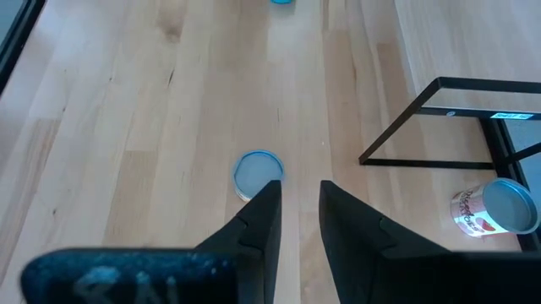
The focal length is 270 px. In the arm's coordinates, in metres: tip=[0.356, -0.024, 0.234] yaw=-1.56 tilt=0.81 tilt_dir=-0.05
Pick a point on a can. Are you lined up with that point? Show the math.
Can: pixel (494, 208)
Where the gripper would land if lowered vertically: (262, 252)
Error right in the image: about 0.268 m
Error up in the image: about 0.045 m
Image right, in the arm's axes = (cos(yaw), sin(yaw)) = (cos(-1.56), sin(-1.56)) = (0.011, -1.000)
Image up, in the arm's axes = (-sin(yaw), cos(yaw)) = (1.000, 0.011)
Move = error right * image right + error up * image up = 0.268 * (0.011, -1.000) + 0.045 * (1.000, 0.011) = (0.048, -0.268) m
Target = tip + move = (0.356, -0.024) + (0.048, -0.268) = (0.404, -0.292) m
Distance to move = sqrt(0.048^2 + (-0.268)^2) = 0.272 m
Lined up (within 0.02 m)? 0.272 >= 0.02, so no
